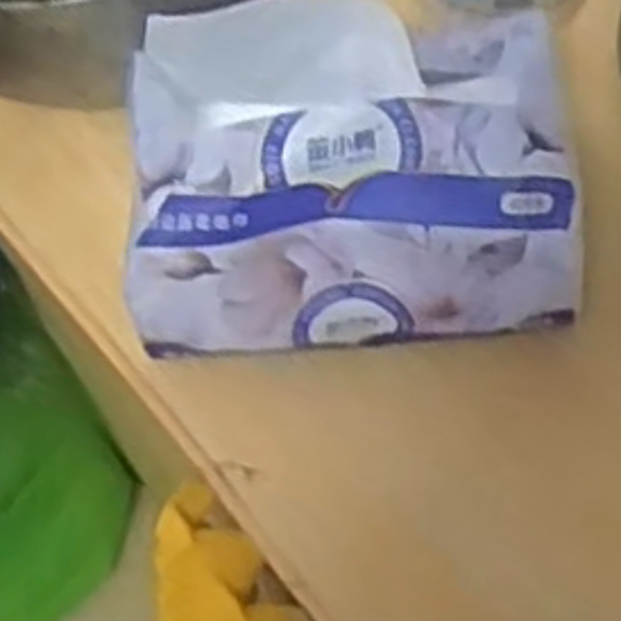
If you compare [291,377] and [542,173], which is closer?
[542,173]

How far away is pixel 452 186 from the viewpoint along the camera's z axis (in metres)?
0.446

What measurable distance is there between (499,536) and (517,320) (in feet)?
0.228

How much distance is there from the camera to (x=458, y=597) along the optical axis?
45.3 cm

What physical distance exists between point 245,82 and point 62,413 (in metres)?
0.647

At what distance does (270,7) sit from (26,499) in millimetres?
712

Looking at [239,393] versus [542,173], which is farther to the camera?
[239,393]

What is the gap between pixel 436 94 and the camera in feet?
1.458

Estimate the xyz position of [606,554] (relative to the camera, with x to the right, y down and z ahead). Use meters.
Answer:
(0.091, 0.075, 0.454)

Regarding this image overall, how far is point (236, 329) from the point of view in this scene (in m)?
0.475

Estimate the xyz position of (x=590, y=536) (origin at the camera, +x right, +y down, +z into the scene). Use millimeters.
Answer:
(87, 70, 457)

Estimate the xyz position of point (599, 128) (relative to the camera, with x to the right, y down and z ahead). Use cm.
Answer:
(10.6, -6.7, 52.7)

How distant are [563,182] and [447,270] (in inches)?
1.84

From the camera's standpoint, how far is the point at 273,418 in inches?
19.22

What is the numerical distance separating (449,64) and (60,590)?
87.8 cm

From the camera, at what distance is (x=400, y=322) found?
47.5 cm

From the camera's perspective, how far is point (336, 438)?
483 millimetres

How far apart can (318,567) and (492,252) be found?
114mm

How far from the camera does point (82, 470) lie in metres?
1.148

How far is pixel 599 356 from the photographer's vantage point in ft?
1.607
